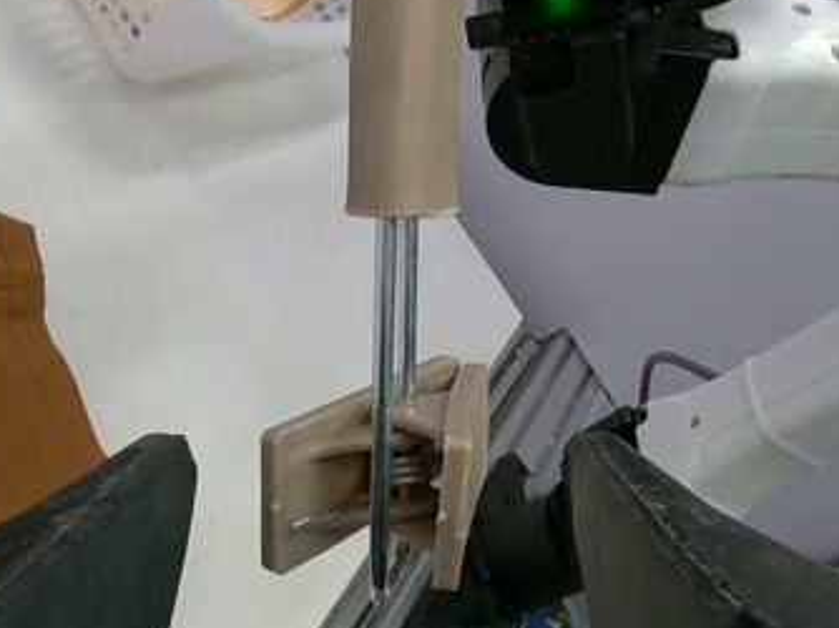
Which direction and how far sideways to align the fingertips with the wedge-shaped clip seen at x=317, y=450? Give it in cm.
0.8 to the left
